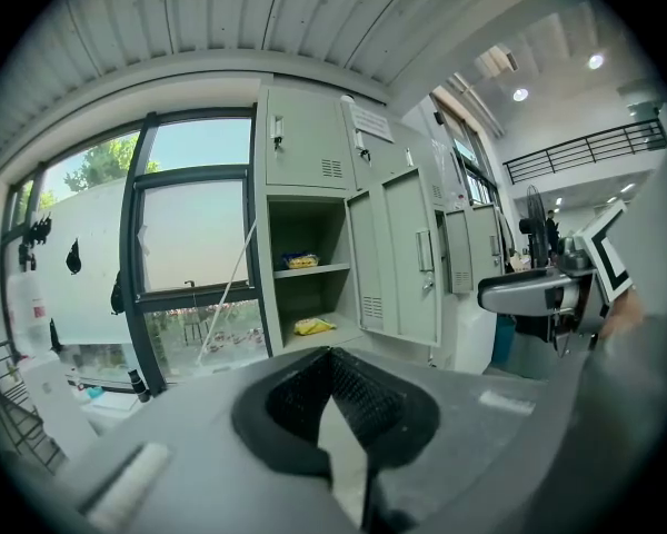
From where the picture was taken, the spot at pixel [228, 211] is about 98.0 cm away.
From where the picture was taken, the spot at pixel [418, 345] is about 62.8 cm away.
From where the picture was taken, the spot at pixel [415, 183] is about 34.3 cm away.
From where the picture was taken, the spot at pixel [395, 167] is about 60.2 cm away.
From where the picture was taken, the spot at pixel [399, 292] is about 40.9 cm away.
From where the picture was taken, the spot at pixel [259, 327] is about 133.0 cm away.
